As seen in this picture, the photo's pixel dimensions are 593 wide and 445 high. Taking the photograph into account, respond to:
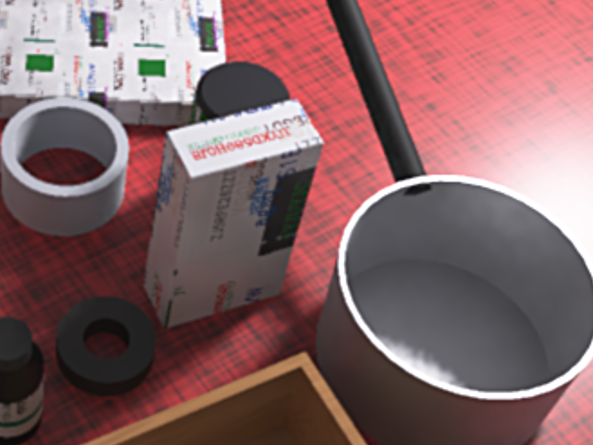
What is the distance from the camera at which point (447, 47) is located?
112.1 cm

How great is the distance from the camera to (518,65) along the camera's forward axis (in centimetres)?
112.2

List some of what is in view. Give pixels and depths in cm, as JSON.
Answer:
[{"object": "box", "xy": [229, 211], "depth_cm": 82.0}, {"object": "pot", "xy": [447, 298], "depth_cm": 95.9}]

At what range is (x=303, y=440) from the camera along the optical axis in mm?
851

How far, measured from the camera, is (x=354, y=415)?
882 mm

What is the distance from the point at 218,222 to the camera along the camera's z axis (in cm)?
82.4
